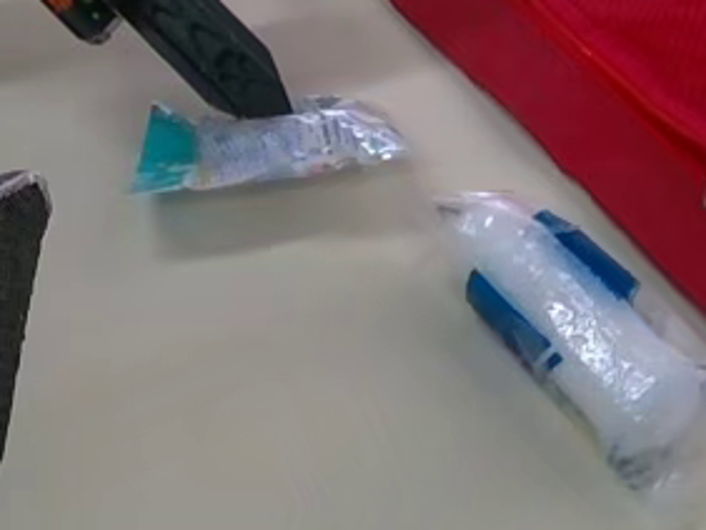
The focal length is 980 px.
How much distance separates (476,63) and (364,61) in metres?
0.046

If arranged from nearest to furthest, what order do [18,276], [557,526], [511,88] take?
[18,276] < [557,526] < [511,88]

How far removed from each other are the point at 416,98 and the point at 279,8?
0.284 feet

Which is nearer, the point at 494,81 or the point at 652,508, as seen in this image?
the point at 652,508

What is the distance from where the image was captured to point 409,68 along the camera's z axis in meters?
0.398

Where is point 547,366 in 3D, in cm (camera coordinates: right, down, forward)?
(5.3, 2.7, 27.9)

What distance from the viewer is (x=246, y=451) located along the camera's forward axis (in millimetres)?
270

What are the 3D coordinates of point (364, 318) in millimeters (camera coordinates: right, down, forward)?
(3, 16, 304)

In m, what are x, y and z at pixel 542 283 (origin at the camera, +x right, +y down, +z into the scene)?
(0.053, 0.005, 0.282)

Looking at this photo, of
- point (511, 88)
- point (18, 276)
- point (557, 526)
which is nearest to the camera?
point (18, 276)

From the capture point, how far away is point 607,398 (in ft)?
0.887

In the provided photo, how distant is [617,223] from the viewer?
338 millimetres

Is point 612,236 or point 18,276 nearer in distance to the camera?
point 18,276

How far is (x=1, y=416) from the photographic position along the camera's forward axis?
0.088 m

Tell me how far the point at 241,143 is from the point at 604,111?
13.8 cm

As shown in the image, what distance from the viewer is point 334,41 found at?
0.410m

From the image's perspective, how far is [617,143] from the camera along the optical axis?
14.20 inches

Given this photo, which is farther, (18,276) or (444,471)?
(444,471)

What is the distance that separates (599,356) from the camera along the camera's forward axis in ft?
0.891

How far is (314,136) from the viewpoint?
34.8 centimetres

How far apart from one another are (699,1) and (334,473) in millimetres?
277

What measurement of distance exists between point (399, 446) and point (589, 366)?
0.183 ft

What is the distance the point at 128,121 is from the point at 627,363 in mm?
200
